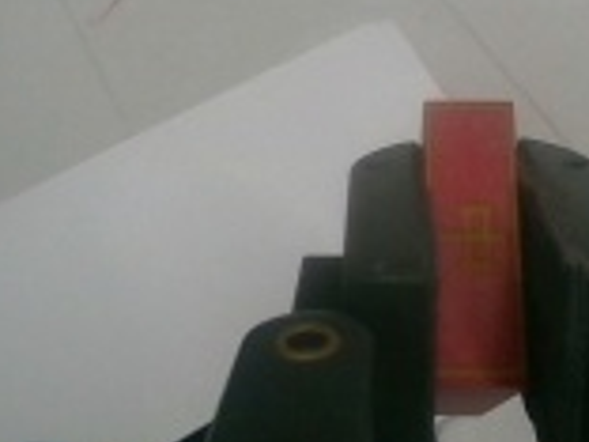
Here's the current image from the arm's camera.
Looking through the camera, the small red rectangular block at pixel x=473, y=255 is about 9cm away.
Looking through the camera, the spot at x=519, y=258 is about 9cm away.
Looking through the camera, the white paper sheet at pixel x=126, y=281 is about 20cm away.
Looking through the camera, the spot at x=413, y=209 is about 9cm away.
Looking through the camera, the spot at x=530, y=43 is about 21cm away.
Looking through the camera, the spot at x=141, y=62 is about 23cm away.
